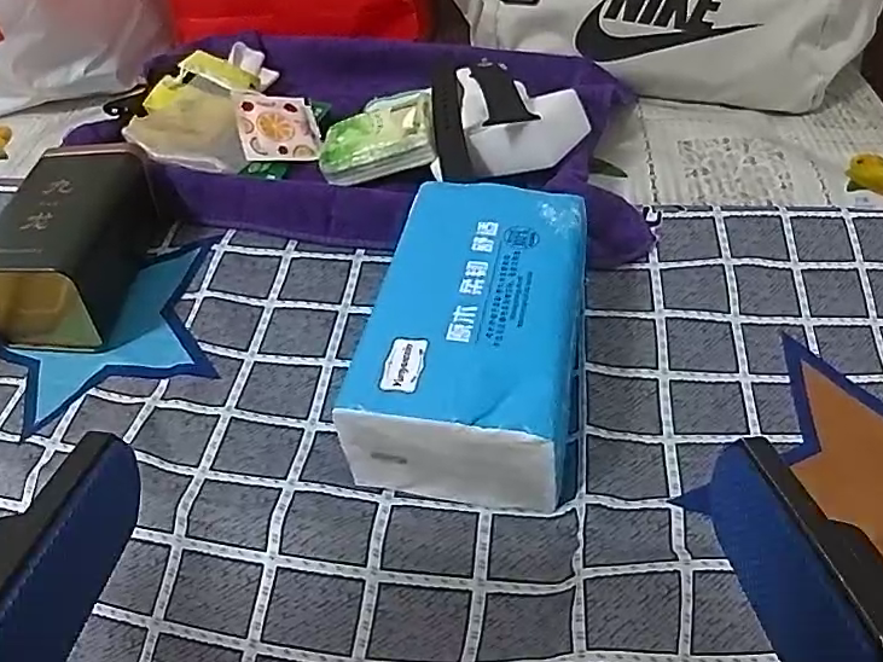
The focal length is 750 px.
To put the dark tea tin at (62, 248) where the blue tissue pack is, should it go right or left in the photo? right
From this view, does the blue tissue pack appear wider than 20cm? no
